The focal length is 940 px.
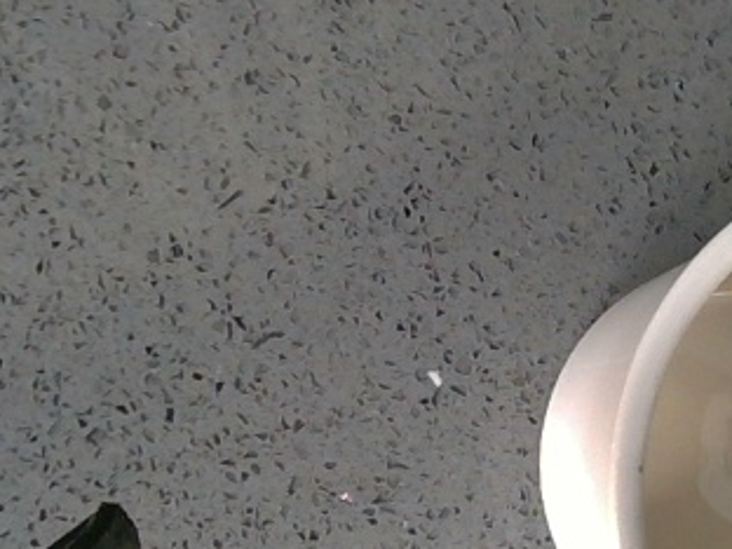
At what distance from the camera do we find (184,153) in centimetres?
21.0

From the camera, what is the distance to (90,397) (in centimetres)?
20.2

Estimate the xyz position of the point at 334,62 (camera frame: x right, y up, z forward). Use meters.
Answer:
(-0.007, 0.047, 0.213)

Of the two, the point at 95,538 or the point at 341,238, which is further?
the point at 341,238

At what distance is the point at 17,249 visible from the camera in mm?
207

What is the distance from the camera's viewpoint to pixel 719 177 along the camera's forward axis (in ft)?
0.682

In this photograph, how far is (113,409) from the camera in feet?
0.662

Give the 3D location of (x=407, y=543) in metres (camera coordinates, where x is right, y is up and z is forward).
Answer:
(0.009, -0.058, 0.197)

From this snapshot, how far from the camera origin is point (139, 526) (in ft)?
0.649

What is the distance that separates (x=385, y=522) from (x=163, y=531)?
0.047 metres

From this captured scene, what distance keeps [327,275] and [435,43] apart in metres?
0.058

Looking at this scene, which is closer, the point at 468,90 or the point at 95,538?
the point at 95,538

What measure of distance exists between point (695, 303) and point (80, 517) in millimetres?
140

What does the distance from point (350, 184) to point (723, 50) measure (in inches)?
3.56

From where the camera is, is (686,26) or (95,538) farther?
(686,26)

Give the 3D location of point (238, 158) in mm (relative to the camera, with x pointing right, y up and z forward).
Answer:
(-28, 25, 210)

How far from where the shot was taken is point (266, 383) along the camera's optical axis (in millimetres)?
202

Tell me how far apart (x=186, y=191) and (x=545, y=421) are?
0.301 feet

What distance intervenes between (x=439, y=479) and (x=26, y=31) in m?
0.134

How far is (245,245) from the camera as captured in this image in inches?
8.15

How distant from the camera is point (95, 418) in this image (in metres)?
0.201
